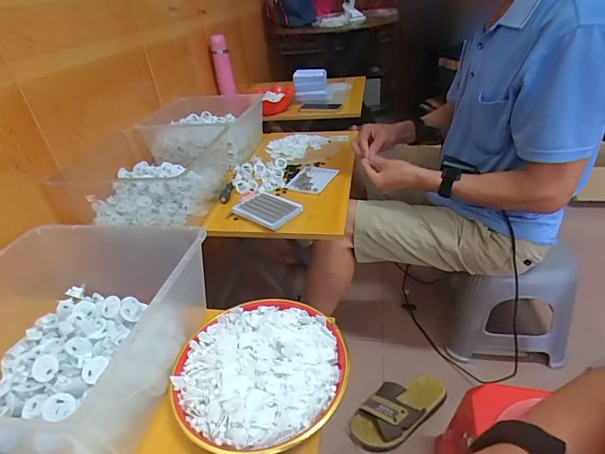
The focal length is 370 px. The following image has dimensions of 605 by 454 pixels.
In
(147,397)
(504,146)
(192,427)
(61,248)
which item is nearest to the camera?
(192,427)

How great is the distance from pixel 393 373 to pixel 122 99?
1025 mm

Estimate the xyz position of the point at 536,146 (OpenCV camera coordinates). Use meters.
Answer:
(0.386, -0.133, 0.604)

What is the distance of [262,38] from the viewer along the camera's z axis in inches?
60.44

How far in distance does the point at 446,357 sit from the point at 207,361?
2.549 feet

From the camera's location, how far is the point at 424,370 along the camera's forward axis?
3.325 feet

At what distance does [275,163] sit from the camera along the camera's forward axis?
0.972 meters

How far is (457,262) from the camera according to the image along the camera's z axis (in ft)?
2.691

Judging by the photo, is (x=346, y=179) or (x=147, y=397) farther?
(x=346, y=179)

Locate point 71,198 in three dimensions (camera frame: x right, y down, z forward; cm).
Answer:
(-46.4, -5.8, 73.6)

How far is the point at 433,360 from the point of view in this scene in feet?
3.349

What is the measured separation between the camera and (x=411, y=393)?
0.906m

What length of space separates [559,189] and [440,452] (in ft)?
1.913

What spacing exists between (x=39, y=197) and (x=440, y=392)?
0.977 m

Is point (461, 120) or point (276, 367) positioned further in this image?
point (461, 120)

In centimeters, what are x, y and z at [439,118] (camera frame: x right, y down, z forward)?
(34.6, -27.2, 92.2)

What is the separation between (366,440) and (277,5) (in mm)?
1399

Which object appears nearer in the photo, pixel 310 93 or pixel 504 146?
pixel 504 146

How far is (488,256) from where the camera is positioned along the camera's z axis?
0.769 meters

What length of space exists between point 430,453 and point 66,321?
79.6 centimetres

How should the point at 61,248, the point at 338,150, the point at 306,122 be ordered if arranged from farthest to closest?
the point at 306,122
the point at 338,150
the point at 61,248

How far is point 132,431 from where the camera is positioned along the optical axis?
1.377 ft

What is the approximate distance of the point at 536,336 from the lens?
0.927 m
